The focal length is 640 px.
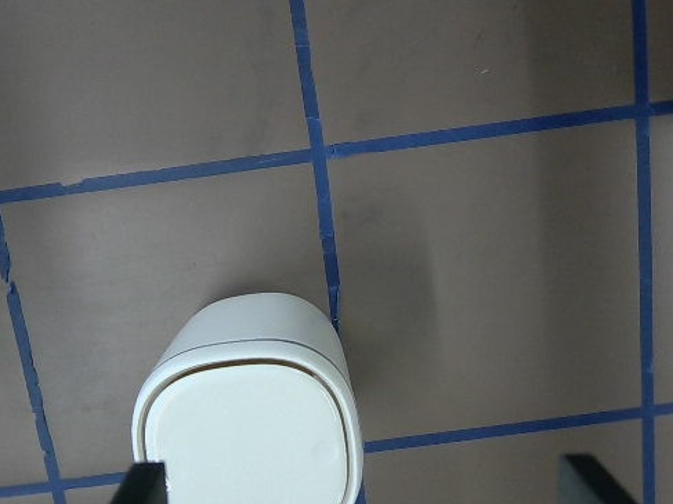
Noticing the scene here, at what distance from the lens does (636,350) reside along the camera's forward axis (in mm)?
500

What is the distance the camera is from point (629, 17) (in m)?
0.441

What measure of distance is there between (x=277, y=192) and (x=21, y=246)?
7.63 inches

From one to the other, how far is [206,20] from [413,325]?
0.267m

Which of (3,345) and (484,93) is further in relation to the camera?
(3,345)

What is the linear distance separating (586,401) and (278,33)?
363 millimetres

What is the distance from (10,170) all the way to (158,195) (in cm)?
10.7

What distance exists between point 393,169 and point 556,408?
0.230 meters

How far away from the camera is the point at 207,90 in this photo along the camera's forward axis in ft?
1.450

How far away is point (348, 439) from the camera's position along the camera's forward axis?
36.4cm

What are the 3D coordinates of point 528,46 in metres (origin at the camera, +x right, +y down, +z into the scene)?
(0.133, -0.143, 0.443)

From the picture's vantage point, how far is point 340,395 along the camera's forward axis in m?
0.357

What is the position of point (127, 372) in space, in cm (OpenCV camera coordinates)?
(-16.1, 9.3, 49.1)

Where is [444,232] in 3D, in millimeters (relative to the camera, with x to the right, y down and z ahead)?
(79, -14, 473)

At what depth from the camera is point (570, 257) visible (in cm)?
48.0

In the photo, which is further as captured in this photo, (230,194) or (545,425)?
(545,425)

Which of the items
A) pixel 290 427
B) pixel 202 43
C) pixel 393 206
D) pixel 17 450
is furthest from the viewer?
pixel 17 450

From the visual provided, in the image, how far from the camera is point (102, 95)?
440 millimetres

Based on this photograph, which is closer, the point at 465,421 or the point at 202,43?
the point at 202,43

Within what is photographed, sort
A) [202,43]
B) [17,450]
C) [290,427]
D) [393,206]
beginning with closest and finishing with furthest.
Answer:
[290,427], [202,43], [393,206], [17,450]

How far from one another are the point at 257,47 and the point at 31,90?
16.2cm

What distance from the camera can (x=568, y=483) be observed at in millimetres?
142

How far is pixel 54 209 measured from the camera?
459 mm
